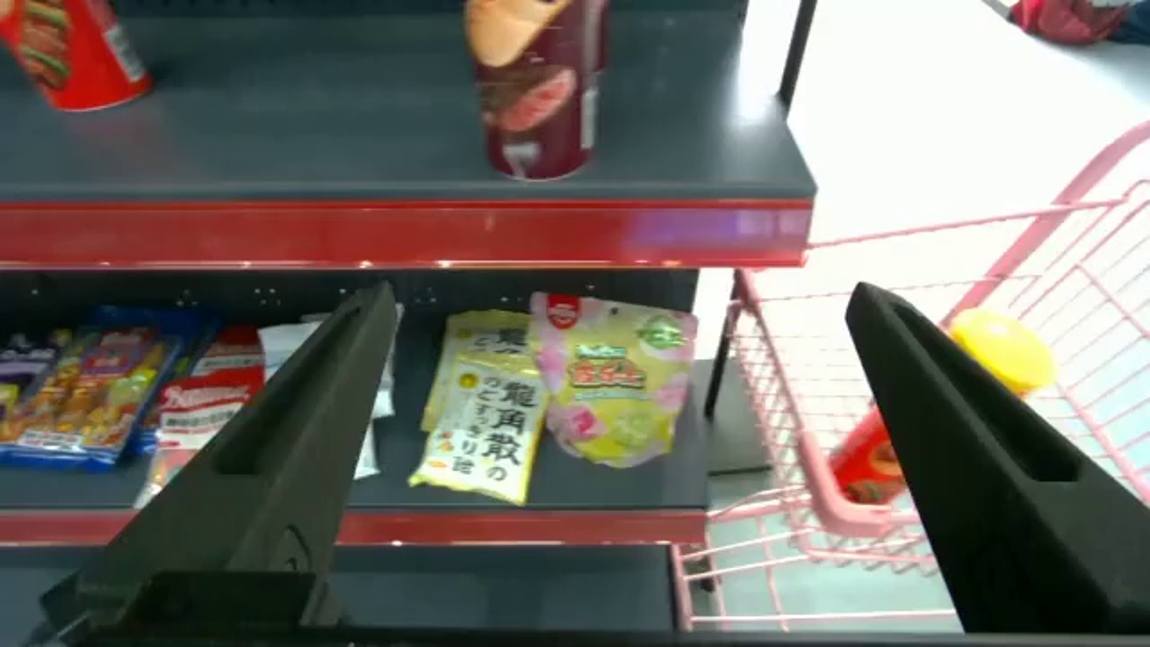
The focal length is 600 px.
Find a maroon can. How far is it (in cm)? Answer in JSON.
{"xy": [536, 81], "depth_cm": 30.0}
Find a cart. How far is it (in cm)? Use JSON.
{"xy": [841, 511], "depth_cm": 42.4}
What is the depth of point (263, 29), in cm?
53.6
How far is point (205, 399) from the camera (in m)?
0.709
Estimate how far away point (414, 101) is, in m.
0.430
